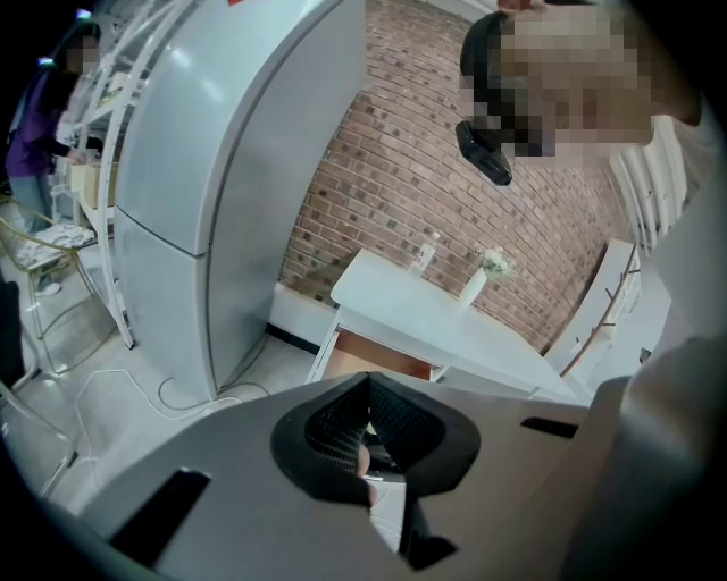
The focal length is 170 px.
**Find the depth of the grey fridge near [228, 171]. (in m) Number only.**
0.248

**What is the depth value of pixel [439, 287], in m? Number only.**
0.869

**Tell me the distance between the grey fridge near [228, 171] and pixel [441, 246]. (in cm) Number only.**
85.6

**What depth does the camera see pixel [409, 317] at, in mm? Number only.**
375

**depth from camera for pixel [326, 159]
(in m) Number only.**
0.672

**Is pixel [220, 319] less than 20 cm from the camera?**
No

